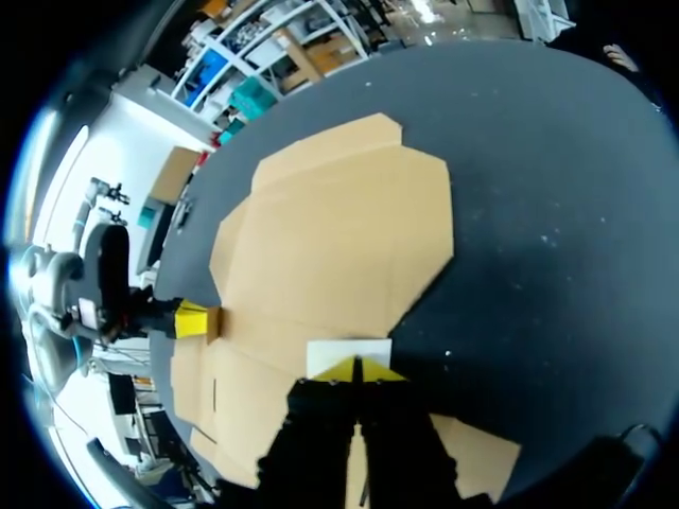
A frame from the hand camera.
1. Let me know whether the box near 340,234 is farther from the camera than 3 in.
yes
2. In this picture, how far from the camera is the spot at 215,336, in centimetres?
19.6 cm
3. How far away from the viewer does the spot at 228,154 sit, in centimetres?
38.1 cm
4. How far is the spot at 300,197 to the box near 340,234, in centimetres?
6.6 cm
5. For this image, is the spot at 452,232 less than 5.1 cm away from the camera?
no
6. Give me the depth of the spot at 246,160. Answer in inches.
11.8 in
